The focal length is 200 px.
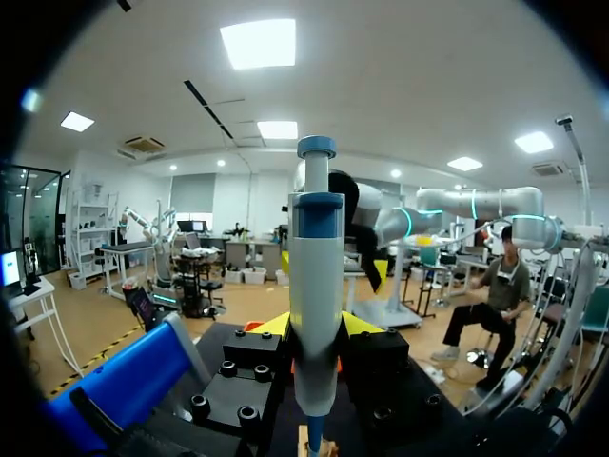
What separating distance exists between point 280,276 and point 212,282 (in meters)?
1.509

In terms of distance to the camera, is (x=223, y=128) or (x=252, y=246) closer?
(x=223, y=128)

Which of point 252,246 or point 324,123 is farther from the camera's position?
point 252,246

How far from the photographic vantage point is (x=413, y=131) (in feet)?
8.163

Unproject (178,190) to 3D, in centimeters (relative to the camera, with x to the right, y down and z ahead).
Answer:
(-411.3, -144.2, 499.3)

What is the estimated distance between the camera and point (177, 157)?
3272 mm

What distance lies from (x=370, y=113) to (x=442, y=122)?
1028mm

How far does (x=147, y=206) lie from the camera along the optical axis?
404.9 centimetres

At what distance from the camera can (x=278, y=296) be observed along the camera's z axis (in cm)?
308.2

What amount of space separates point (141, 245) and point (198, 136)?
209.5 centimetres

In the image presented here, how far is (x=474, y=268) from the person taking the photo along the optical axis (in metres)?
4.599

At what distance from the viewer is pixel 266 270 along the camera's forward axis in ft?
12.833

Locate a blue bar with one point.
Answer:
(125,383)

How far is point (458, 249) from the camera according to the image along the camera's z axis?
398.9cm

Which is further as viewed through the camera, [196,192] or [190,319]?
[196,192]

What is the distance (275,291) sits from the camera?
10.790 feet

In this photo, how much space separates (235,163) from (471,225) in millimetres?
7130

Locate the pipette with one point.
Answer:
[316,267]

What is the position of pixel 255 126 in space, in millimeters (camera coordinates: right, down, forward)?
(-909, -1733, 2680)
